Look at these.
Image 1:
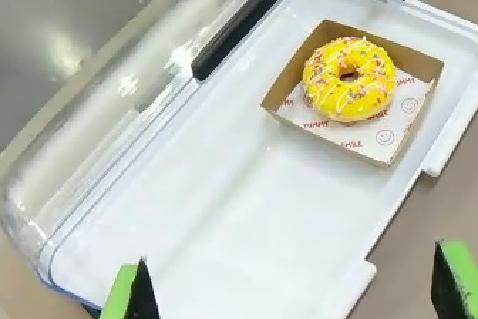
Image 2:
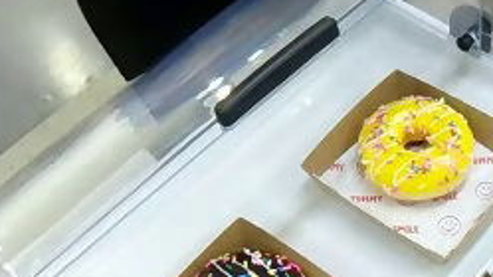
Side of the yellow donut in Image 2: right.
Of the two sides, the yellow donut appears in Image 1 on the right.
